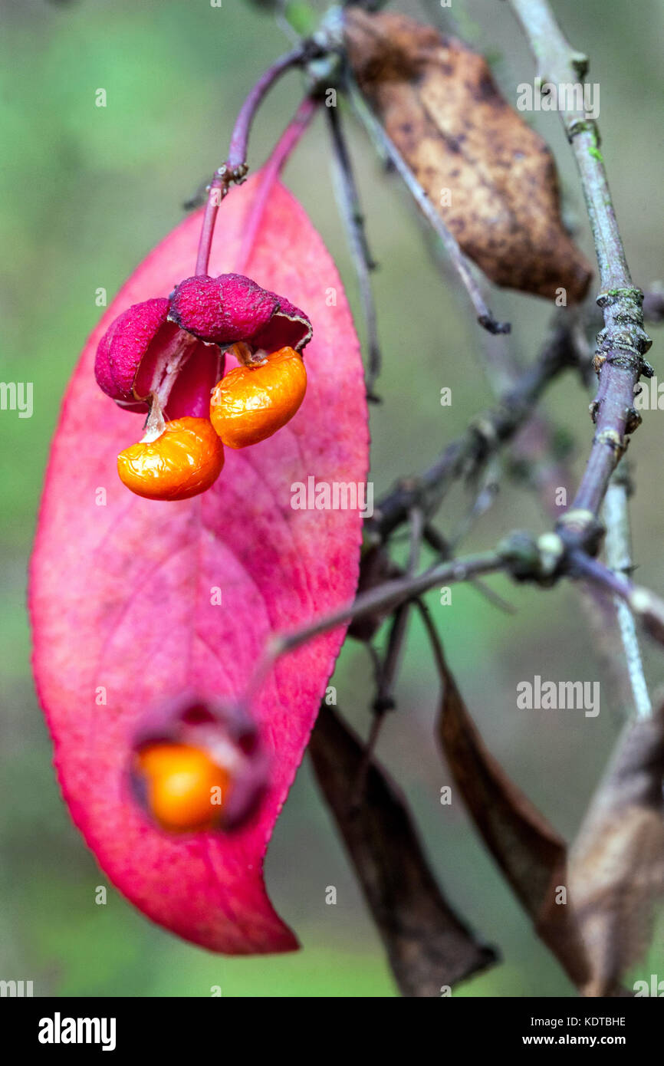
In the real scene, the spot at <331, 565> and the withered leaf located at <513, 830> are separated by four centimetres, point to point.
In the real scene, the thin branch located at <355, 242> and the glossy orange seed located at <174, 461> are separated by five centimetres, point to point.
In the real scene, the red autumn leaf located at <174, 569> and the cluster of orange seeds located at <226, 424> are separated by two centimetres, point to point.
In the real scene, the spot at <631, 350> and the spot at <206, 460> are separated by three centimetres, point to point.
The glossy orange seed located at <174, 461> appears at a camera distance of eleven centimetres.
